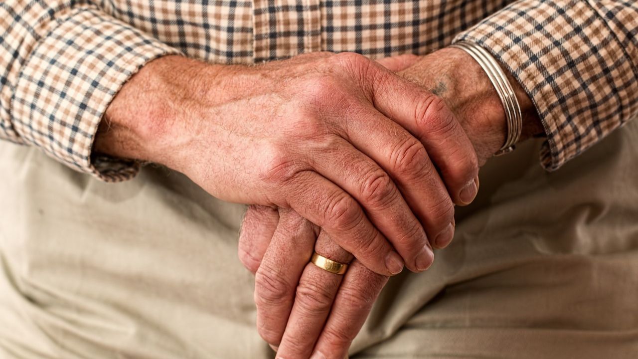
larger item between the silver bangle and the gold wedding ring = the silver bangle
